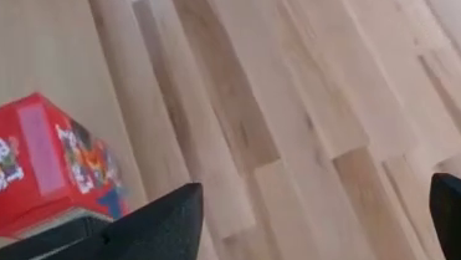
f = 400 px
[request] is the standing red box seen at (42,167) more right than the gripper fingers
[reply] Nope
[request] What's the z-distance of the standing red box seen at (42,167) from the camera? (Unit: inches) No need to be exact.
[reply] 9
